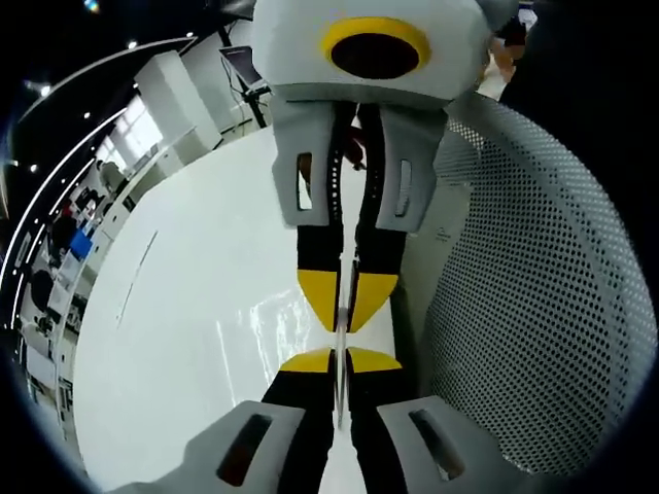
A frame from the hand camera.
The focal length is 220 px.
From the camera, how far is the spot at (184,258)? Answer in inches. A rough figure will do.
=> 14 inches
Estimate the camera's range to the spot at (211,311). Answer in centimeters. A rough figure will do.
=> 25 centimeters
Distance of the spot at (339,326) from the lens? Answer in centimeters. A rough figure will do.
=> 14 centimeters
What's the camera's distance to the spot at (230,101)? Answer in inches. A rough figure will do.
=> 146 inches
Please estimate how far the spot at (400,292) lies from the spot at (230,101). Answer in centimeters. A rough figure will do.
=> 543 centimeters
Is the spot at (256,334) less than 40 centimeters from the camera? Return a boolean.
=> true
